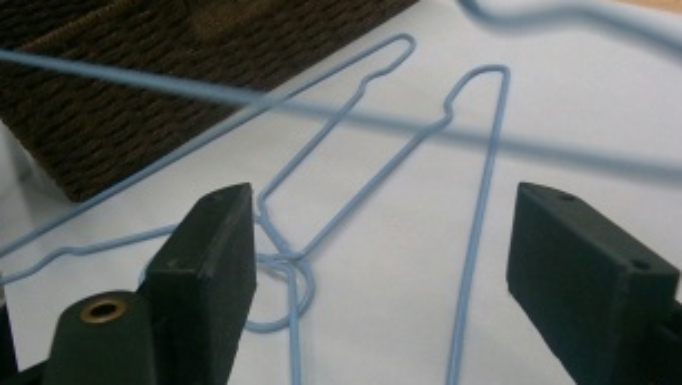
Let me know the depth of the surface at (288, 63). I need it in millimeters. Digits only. 421
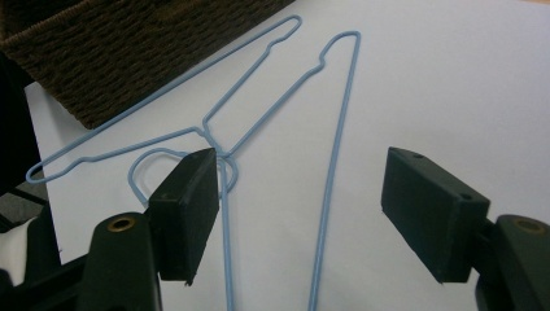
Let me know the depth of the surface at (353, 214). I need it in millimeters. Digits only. 199
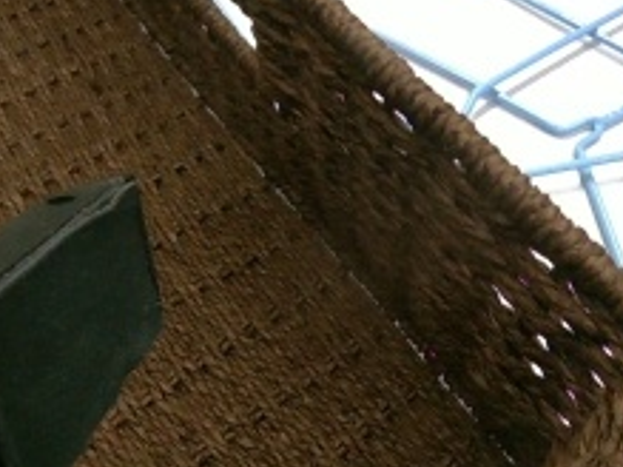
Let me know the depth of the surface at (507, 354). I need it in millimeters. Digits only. 141
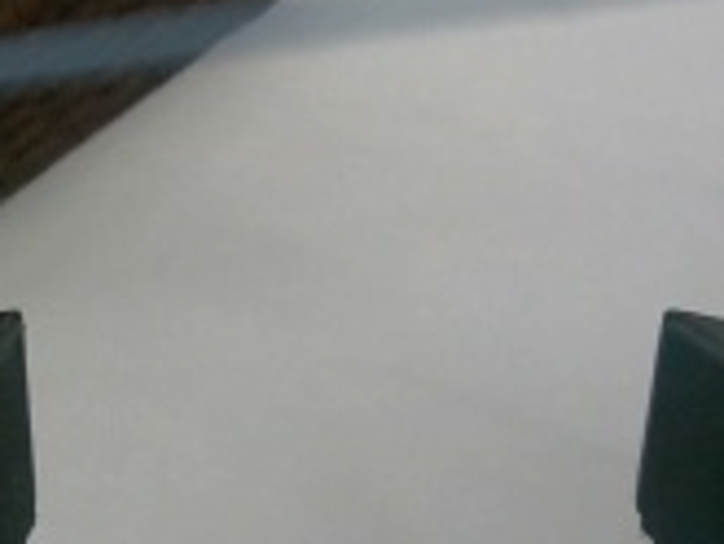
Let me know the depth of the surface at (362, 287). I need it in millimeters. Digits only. 321
